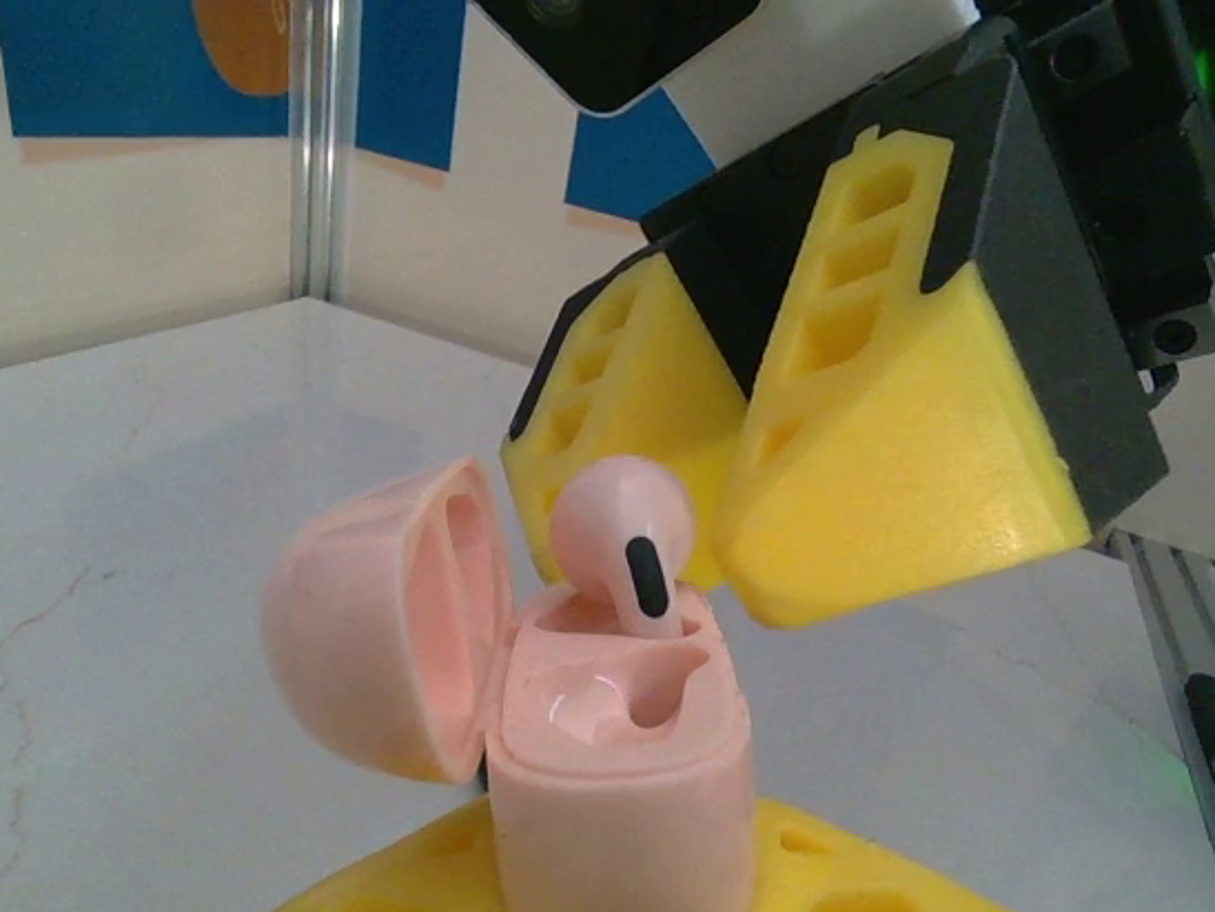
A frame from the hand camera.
Which direction, left or right, should a viewer glance to move from the lid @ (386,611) over to the pale pink earbud @ (624,520) in this picture?
1: left
2: right
2: right
Is less or more of the lid found on the photo's right half than on its left half?
1: less
2: more
1: less
